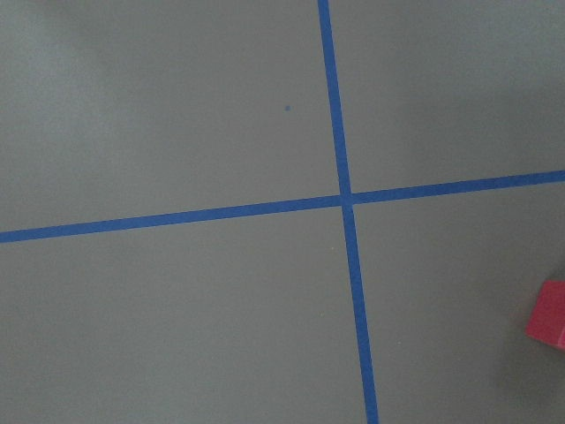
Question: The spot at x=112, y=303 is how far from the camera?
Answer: roughly 37.5 centimeters

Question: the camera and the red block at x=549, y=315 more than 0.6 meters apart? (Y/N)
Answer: N

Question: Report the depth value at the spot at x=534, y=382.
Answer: roughly 34.8 centimeters

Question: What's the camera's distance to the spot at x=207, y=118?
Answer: roughly 38.4 centimeters

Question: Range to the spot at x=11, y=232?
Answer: roughly 38.7 centimeters

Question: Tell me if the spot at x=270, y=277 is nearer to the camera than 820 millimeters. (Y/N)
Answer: Y

